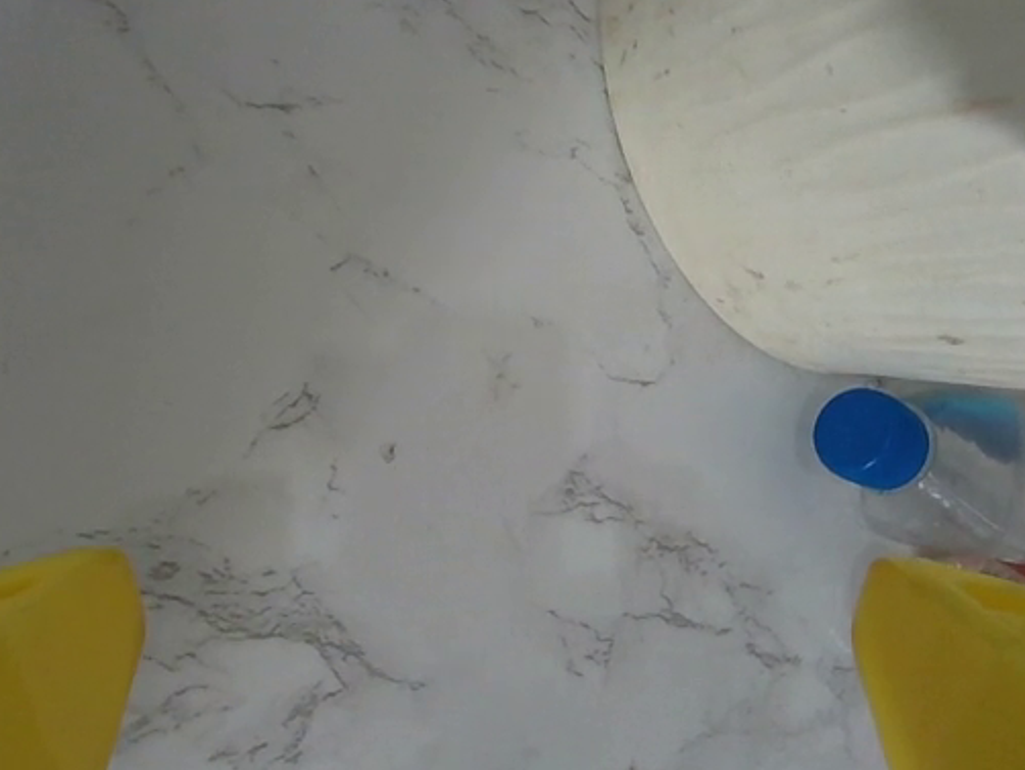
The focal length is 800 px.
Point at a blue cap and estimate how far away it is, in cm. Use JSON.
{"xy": [870, 440], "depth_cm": 25.1}
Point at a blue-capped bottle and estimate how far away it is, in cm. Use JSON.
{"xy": [962, 472], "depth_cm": 28.3}
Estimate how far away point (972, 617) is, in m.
0.074
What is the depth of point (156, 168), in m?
0.173
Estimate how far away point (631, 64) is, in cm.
22.5
